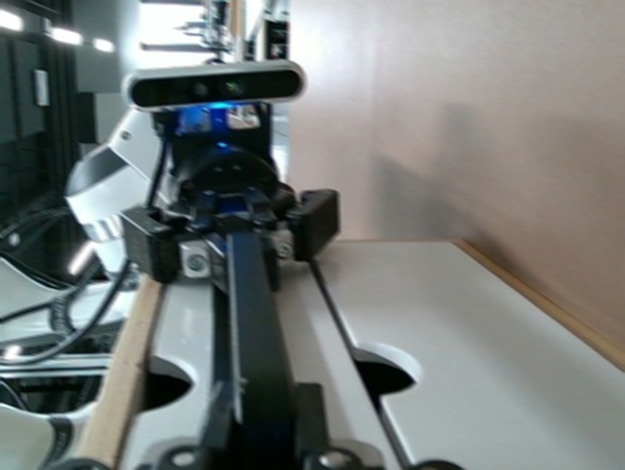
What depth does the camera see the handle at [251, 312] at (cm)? roughly 18.1 centimeters
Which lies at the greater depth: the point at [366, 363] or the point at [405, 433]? the point at [366, 363]
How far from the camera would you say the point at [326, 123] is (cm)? roughly 88.7 centimeters
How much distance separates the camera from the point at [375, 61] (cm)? roughly 60.7 centimeters
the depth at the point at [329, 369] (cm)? roughly 20.9 centimeters
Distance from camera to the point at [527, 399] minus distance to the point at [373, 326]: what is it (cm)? roughly -5.4 centimeters
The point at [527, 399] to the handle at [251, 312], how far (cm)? roughly 9.5 centimeters
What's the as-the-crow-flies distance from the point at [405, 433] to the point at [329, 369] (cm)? roughly 4.5 centimeters
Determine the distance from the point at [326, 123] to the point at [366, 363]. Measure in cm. roughly 69.3 centimeters
